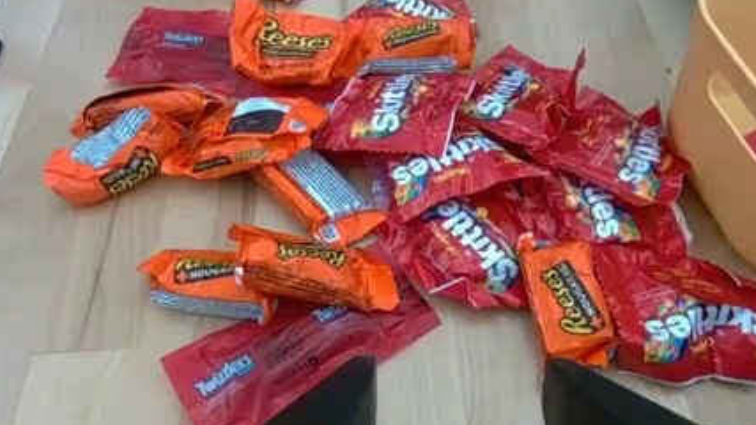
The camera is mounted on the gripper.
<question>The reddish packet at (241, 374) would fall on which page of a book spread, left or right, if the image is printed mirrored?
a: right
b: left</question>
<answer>a</answer>
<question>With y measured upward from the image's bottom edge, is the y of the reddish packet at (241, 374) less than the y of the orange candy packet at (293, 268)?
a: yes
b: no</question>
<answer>a</answer>
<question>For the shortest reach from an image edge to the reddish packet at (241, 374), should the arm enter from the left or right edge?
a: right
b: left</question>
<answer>b</answer>
